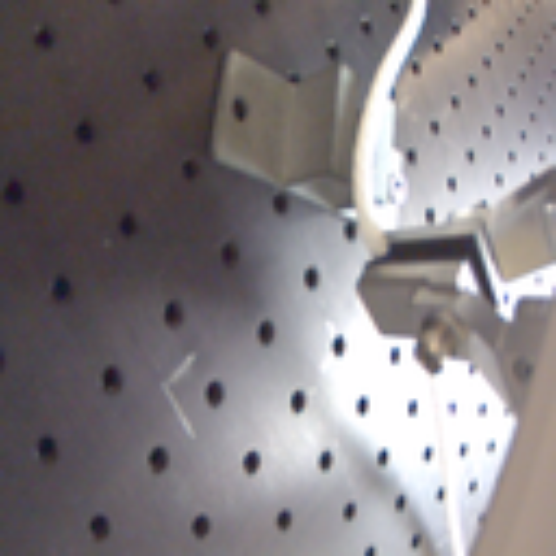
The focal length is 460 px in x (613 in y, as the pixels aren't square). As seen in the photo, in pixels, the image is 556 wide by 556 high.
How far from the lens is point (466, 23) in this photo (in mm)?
237

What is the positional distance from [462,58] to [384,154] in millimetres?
123

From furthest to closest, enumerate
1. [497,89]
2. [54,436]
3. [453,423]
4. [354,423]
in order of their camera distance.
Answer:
[497,89] → [453,423] → [354,423] → [54,436]

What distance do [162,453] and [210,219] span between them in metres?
0.06

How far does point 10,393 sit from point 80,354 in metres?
0.02

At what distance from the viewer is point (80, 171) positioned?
0.12 metres

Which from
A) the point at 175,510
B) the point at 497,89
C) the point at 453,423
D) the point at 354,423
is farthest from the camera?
the point at 497,89

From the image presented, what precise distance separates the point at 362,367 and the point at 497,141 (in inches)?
6.01

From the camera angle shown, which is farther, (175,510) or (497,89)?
(497,89)

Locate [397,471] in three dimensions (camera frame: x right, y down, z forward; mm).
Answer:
(53, 66, 200)

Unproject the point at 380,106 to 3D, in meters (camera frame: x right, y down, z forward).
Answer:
(0.032, -0.043, 0.144)

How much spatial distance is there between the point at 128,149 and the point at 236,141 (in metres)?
0.04

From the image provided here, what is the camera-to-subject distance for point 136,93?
0.422ft

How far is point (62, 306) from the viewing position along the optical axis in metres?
0.12

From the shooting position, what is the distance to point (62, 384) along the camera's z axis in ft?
0.38

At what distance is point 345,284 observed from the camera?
0.586 ft

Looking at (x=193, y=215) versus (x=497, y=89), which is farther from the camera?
(x=497, y=89)

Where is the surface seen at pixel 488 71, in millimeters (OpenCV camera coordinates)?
(127, -97, 251)

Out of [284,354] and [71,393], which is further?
[284,354]

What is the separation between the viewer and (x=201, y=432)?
14.2 centimetres

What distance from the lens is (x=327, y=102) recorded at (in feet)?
0.46

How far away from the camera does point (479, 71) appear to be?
244mm

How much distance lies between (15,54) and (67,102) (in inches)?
0.74
